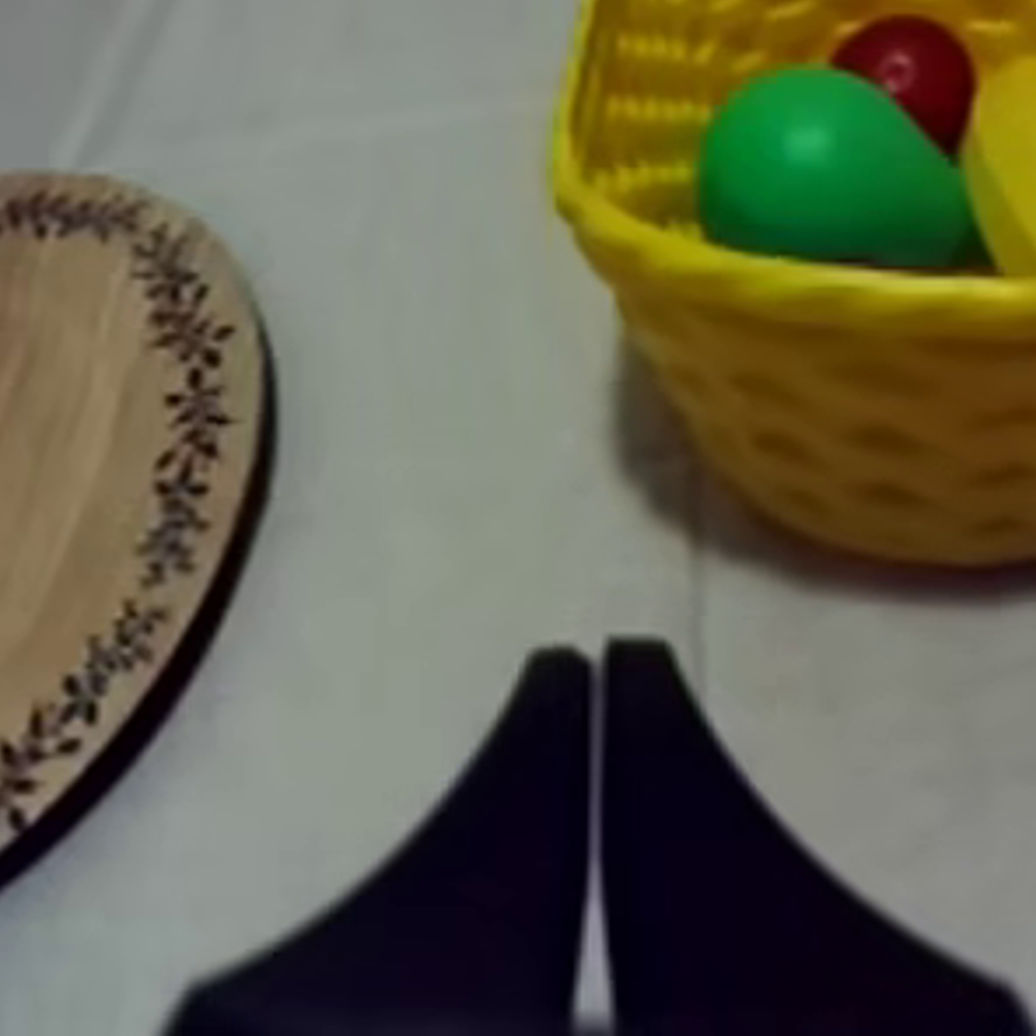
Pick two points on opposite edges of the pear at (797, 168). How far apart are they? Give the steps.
Actual span ≈ 7.0 cm
Endpoints: (694, 168), (960, 168)
Apparent span = 960 − 694 = 266 px
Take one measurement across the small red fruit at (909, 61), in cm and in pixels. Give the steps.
Actual span ≈ 3.8 cm
Endpoints: (867, 28), (968, 109)
Apparent span = √((968 − 867)² + (109 − 28)²) = 129 px
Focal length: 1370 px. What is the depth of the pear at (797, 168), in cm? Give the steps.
Depth = focal length × actual span / apparent span = 1370 × 7.0 / 266 = 36.1 cm
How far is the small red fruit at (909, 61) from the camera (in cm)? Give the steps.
Depth = focal length × actual span / apparent span = 1370 × 3.8 / 129 = 40.4 cm
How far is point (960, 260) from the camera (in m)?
0.352
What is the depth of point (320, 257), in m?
0.416
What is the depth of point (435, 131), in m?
0.453
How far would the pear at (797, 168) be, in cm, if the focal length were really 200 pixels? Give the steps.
Depth = focal length × actual span / apparent span = 200 × 7.0 / 266 = 5.3 cm
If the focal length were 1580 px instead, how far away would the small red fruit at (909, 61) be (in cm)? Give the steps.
Depth = focal length × actual span / apparent span = 1580 × 3.8 / 129 = 46.5 cm
